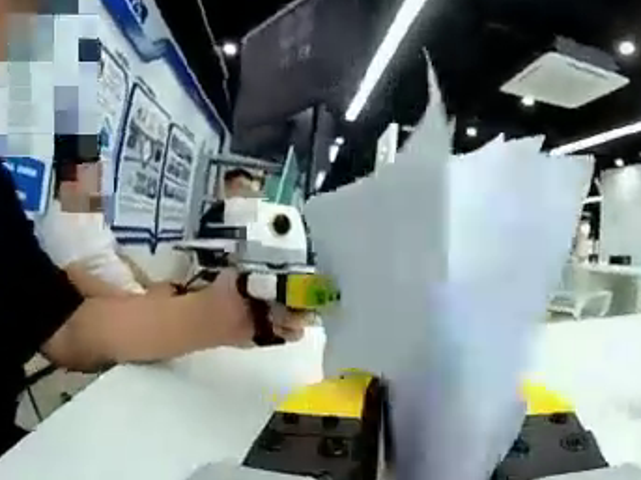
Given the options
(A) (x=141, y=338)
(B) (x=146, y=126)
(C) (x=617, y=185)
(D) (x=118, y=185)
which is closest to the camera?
(A) (x=141, y=338)

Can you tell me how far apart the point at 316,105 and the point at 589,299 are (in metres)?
2.907

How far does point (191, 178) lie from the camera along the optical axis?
469.8 cm

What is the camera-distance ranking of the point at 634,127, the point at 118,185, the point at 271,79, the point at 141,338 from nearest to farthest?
the point at 141,338
the point at 271,79
the point at 118,185
the point at 634,127

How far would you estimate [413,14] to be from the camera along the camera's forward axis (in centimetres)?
240.8

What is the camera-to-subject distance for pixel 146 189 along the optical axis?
3.299 meters

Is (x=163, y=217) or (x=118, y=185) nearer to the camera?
(x=118, y=185)

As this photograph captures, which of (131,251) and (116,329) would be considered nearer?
(116,329)

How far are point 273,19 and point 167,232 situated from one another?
3.294 metres

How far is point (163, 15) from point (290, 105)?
2.647 metres

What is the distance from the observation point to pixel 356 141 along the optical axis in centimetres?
539.6

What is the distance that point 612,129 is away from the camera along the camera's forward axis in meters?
3.801

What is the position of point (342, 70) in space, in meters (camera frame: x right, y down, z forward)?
(0.039, -0.392, 0.856)

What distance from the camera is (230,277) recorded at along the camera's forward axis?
0.409 meters

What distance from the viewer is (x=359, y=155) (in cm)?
534.5

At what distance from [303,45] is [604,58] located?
2988 mm

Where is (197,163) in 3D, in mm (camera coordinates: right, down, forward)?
(-1615, -921, 4829)

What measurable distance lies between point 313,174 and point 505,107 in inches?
166.16

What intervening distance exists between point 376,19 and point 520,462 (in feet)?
12.293

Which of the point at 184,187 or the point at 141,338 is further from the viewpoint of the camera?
the point at 184,187

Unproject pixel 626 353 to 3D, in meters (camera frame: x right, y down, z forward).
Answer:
(0.499, 0.215, 0.500)

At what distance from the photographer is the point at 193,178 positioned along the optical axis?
4.744 meters

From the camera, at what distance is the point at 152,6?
2512 mm
